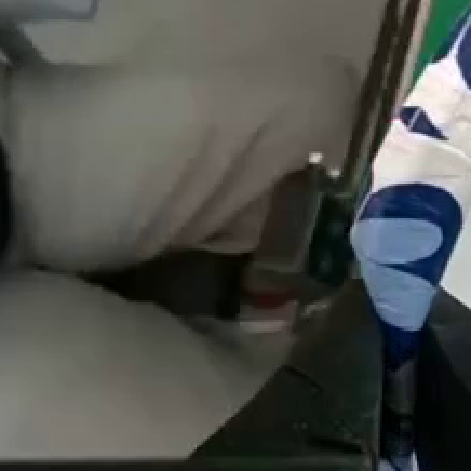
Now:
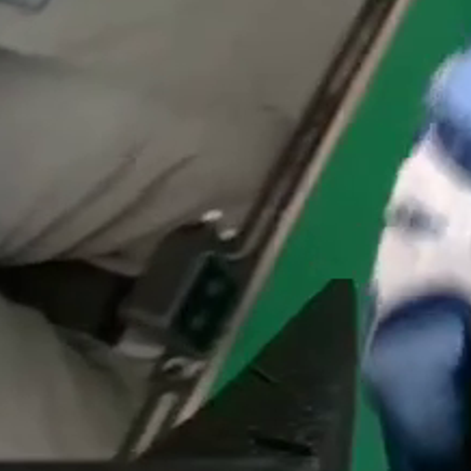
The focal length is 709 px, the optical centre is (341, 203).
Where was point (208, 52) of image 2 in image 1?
[253, 28]
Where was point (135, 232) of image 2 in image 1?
[231, 209]
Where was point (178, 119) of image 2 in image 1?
[246, 91]
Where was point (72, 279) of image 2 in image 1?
[182, 271]
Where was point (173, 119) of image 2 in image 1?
[242, 92]
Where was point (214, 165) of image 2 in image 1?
[292, 126]
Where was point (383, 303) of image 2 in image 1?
moved
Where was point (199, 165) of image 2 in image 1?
[278, 130]
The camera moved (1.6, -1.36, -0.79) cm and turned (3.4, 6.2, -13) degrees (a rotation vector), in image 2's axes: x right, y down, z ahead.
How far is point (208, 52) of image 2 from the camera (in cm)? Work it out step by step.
In image 1: (253, 28)
Lens distortion: small
Corrected for the turn = (253, 28) rotated by (-3.4, -6.2, 13) degrees = (214, 45)
Disparity in y = 45 - 52 = -7 px, too small to triangulate
Estimated depth ~ 155.6 cm
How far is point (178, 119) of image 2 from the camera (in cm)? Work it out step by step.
In image 1: (246, 91)
Lens distortion: small
Corrected for the turn = (246, 91) rotated by (-3.4, -6.2, 13) degrees = (192, 104)
Disparity in y = 104 - 119 = -15 px
Pixels from centre = 104 - 203 = -99 px
Depth = (focal length * move down - pixels from centre * move ahead) / disparity = (709 * (-1.36) - (-99) * (-0.79)) / (-15) = (-964.24 - 78.21) / (-15) = -1042.45 / (-15) = 69.5 cm
